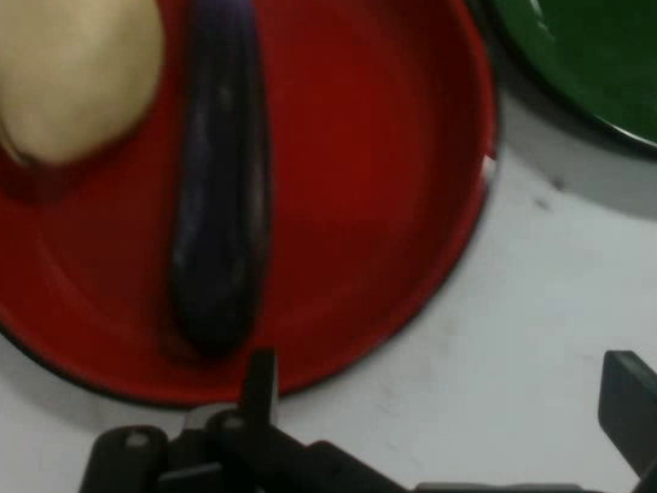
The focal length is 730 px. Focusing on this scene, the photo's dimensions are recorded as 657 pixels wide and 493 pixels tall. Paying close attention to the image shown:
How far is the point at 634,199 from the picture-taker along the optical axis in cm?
32.1

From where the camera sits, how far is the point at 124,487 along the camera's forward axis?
0.349 feet

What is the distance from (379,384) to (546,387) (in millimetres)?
68

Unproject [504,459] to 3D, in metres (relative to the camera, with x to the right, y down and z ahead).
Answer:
(0.071, 0.086, 0.300)

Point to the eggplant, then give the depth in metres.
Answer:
(219, 155), 0.301 metres

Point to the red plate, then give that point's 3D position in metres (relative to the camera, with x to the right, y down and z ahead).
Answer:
(391, 131), at (0.029, -0.052, 0.330)

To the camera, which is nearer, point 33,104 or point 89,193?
point 33,104

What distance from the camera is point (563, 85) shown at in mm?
311

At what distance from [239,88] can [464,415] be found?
16.6cm

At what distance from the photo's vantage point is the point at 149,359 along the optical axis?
311mm

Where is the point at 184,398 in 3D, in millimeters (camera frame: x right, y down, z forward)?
(-58, 61, 293)

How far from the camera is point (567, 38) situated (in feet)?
1.088

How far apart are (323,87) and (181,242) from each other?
10.1 cm

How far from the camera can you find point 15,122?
289 mm

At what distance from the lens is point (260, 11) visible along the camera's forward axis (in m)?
0.348

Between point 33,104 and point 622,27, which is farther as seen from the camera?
point 622,27

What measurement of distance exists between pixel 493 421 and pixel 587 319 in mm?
58

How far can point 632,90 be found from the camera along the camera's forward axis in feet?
1.060

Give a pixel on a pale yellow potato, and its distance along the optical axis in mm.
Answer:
[69,51], 282 mm
